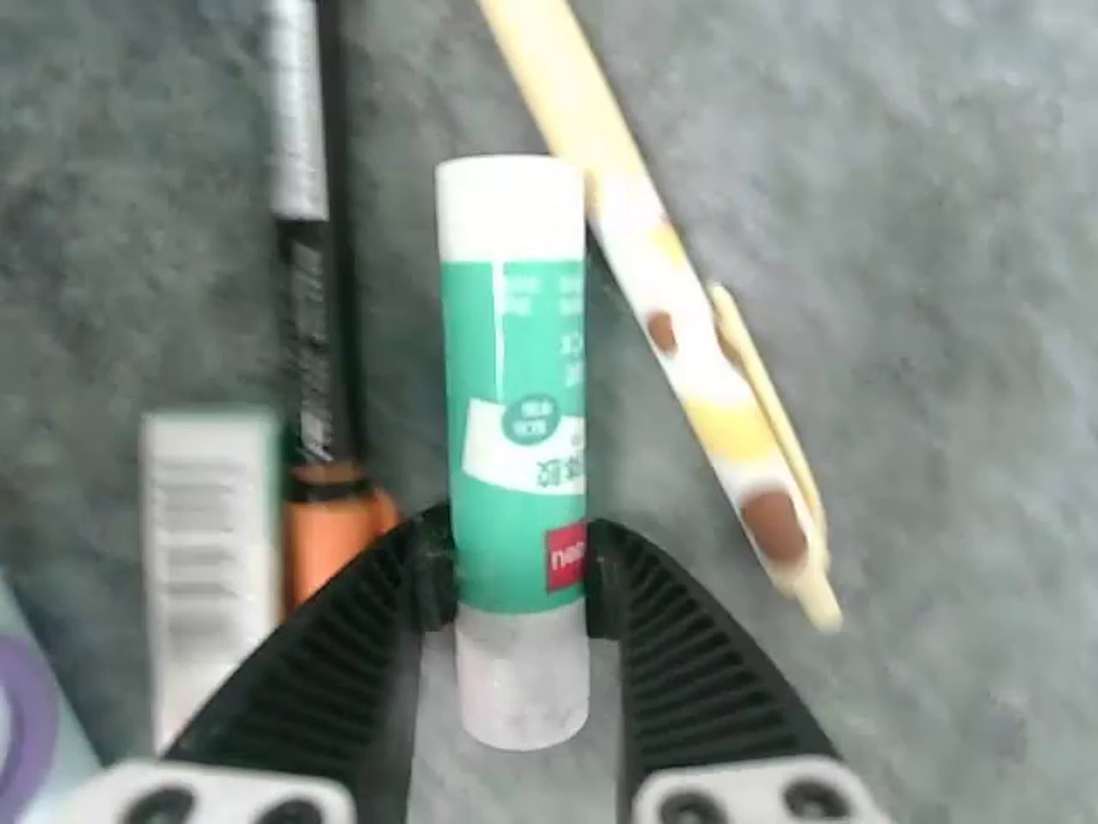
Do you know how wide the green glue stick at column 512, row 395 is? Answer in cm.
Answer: 1.9 centimetres
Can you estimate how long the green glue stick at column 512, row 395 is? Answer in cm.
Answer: 8.2 centimetres
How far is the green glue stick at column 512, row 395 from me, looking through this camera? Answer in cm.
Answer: 10.0 centimetres
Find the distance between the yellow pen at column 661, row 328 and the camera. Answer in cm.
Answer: 11.4 centimetres
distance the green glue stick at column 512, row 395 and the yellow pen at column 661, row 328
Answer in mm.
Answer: 27 millimetres
